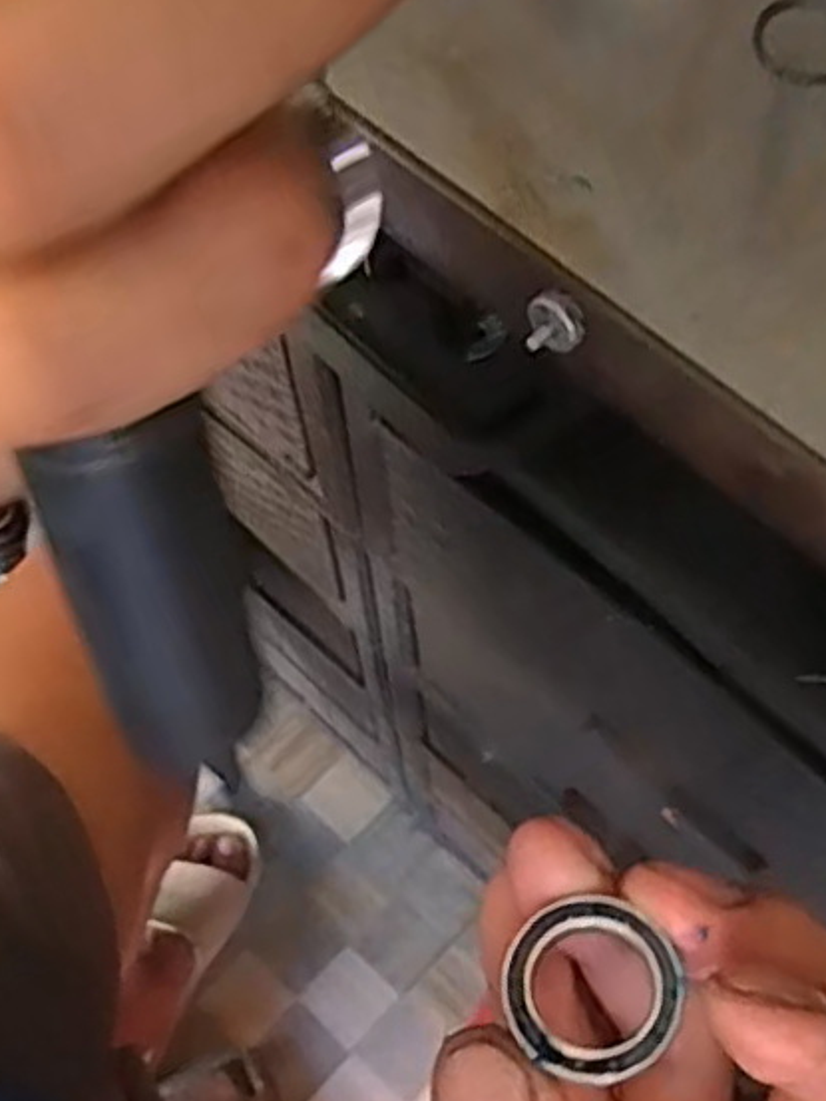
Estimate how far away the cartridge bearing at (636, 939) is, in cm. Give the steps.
Opposite edges: (593, 893), (593, 1089)
Physical span ≈ 2.8 cm
Span in the image = 1089 − 893 = 196 px
Focal length ≈ 1120 px
Distance from the camera = focal length × physical span / span in the image = 1120 × 2.8 / 196 = 16.0 cm
